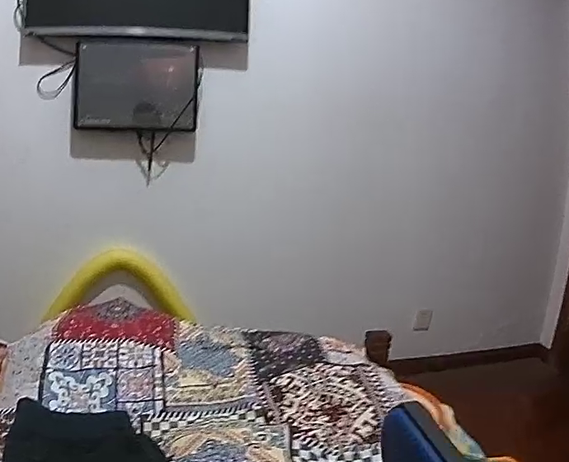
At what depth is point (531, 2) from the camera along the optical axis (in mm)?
2049

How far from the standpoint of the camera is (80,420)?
705 millimetres

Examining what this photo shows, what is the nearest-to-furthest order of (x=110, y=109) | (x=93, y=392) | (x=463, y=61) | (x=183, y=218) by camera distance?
1. (x=93, y=392)
2. (x=110, y=109)
3. (x=183, y=218)
4. (x=463, y=61)

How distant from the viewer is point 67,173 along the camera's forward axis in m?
1.564

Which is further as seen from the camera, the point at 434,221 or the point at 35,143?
the point at 434,221

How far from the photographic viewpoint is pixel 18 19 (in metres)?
1.402

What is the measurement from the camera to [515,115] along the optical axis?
2.121 m

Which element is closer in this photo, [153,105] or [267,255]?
[153,105]

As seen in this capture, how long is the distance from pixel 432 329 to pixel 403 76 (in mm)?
1098

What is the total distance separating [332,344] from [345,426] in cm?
24.4

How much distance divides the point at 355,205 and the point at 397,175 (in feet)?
0.731

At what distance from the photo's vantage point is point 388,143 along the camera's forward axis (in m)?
1.933

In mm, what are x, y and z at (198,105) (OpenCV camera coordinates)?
(-270, -413, 1605)

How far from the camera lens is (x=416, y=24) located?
6.143ft

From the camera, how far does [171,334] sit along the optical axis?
983mm

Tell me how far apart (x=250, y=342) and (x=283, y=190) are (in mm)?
907

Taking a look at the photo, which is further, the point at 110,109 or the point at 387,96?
the point at 387,96

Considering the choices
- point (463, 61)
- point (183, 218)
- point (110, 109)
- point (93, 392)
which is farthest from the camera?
point (463, 61)

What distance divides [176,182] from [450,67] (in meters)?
1.220

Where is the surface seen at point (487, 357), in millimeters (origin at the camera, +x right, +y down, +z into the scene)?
(1047, 601, 2350)

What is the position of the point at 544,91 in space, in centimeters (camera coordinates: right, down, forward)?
(129.0, -67.0, 215.9)

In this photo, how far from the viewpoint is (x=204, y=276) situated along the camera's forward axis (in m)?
1.802

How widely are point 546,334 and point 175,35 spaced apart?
231.5 cm
